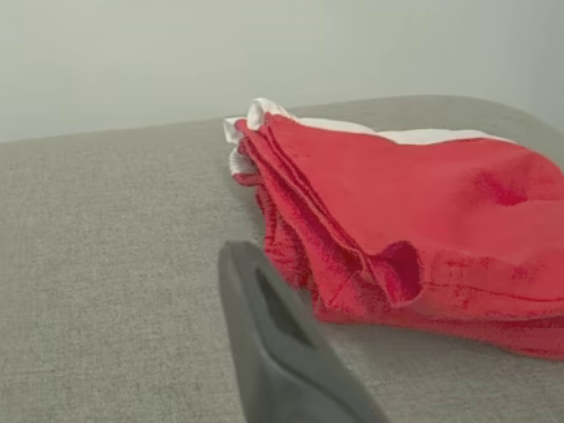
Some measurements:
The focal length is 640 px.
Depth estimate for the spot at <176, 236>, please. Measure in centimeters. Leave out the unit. 31.3
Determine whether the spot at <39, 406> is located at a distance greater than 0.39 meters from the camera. no
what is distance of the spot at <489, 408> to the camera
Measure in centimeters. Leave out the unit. 23.8
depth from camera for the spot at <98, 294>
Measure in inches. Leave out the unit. 10.5
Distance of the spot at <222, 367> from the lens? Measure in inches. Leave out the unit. 9.4
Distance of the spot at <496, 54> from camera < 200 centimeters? yes
